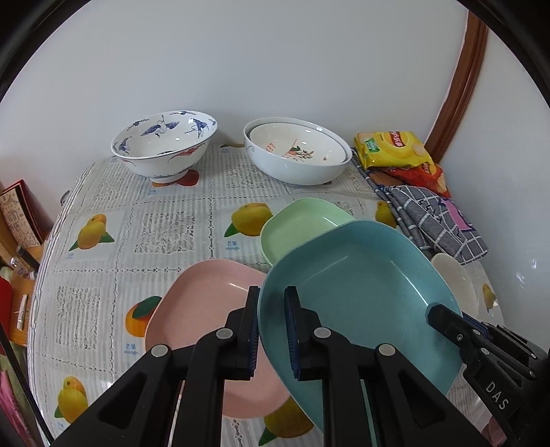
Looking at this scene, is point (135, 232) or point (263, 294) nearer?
point (263, 294)

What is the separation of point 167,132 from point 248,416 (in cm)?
44.9

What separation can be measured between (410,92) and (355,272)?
0.579m

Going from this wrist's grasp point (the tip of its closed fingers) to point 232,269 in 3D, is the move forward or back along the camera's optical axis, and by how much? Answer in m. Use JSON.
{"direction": "forward", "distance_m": 0.083}

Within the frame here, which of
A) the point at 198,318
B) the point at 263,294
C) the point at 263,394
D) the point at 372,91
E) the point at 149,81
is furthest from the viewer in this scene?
the point at 372,91

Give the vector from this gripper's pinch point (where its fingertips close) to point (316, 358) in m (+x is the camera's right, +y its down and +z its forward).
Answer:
(0.017, 0.010, -0.061)

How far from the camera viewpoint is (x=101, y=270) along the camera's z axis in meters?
0.202

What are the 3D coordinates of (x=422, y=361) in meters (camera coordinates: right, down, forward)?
(0.112, 0.091, 0.108)

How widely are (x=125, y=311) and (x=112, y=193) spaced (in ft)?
0.712

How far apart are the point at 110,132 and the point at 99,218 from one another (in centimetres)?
22.5

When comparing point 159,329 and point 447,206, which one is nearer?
point 159,329

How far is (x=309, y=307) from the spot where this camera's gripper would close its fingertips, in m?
0.027

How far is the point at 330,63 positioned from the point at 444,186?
15.69 inches

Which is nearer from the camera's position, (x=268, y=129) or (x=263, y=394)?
(x=263, y=394)

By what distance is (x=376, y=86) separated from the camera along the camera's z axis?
1.209 ft

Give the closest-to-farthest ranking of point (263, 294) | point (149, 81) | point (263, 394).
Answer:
point (263, 294)
point (263, 394)
point (149, 81)

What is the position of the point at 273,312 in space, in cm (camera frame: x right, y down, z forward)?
(0.1, 4.3, 11.8)

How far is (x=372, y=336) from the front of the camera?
0.126 meters

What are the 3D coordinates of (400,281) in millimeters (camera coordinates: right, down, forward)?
(107, 35, 150)

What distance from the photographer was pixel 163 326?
0.171 meters

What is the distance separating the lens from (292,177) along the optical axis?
1.027 feet

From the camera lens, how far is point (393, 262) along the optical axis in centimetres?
15.8

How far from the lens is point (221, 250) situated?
0.252 meters

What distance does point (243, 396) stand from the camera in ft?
0.502

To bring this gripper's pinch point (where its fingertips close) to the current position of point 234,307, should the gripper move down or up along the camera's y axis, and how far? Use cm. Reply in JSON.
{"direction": "down", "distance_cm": 3.4}

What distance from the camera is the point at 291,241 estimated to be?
0.277 m

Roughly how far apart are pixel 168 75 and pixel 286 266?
1.355ft
